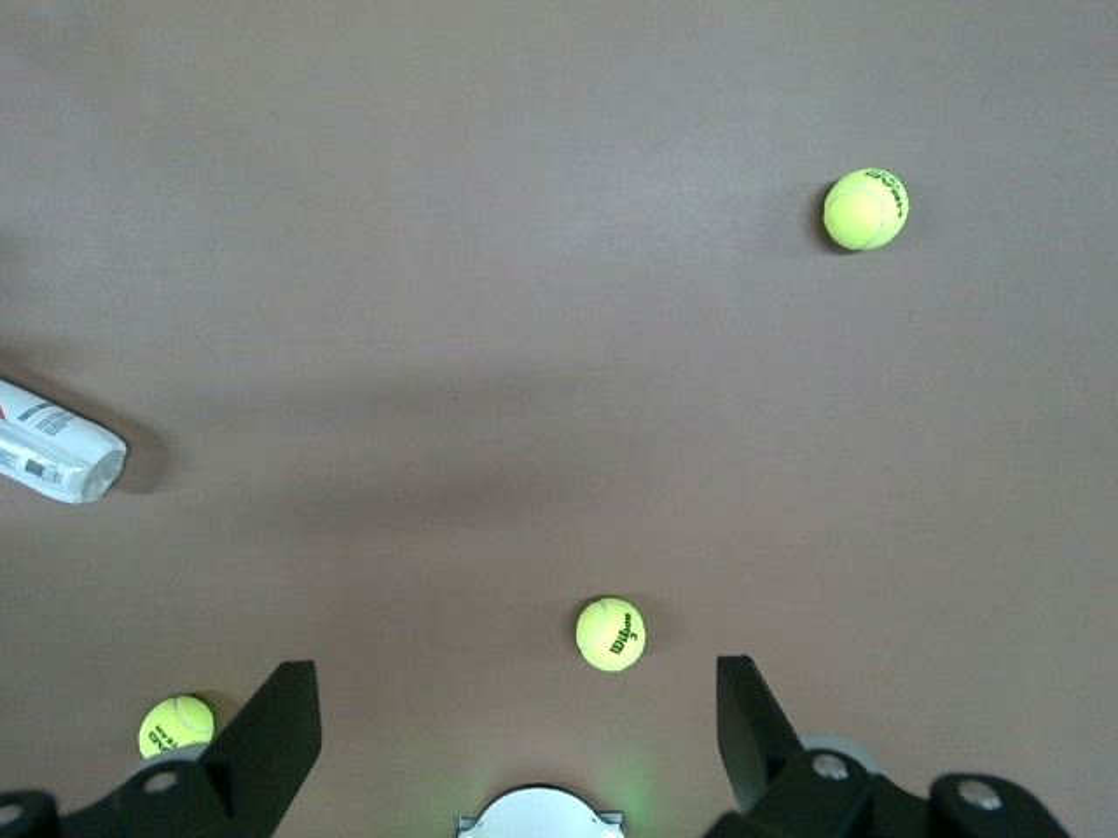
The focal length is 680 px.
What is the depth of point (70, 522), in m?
0.688
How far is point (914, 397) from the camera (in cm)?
64.3
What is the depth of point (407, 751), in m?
0.739
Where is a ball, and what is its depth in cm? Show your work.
Pixel: (867, 201)
Endpoints: (865, 170), (865, 248)
Span in pixels = 248 - 170 = 78 px
Real span ≈ 6.3 cm
Distance from the camera = focal length × real span / span in pixels = 680 × 6.3 / 78 = 54.9 cm
